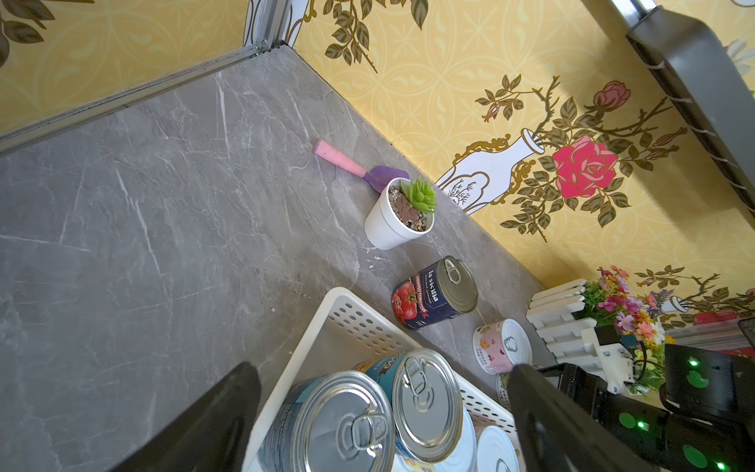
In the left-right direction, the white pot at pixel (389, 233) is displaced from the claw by 0.6 in to the right.
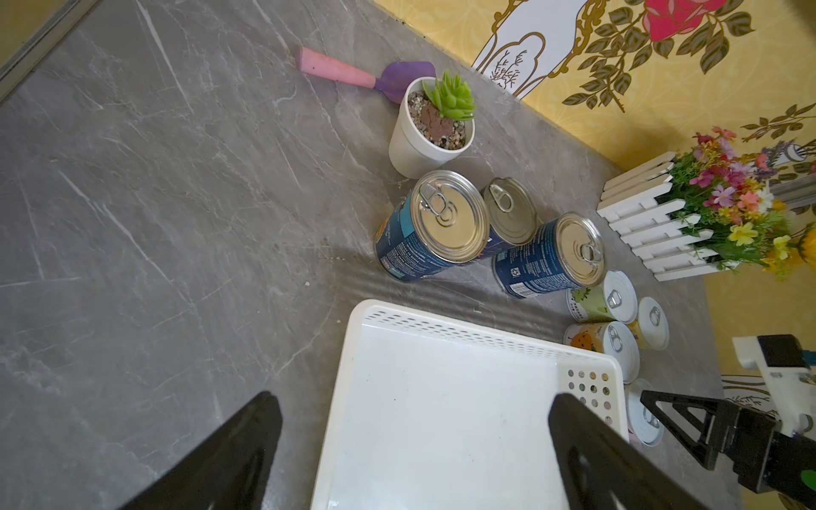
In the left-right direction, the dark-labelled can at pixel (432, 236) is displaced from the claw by 0.8 in to the right.
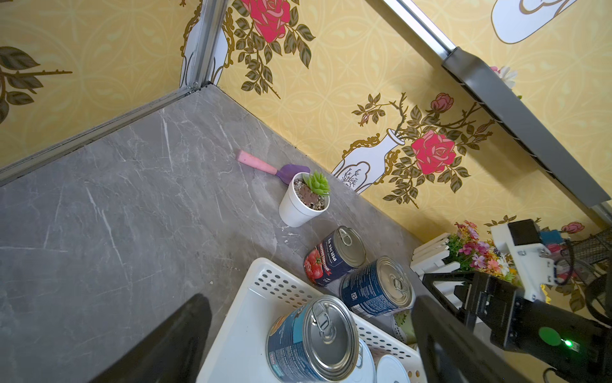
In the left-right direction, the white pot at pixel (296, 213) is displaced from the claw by 0.8 in to the left.
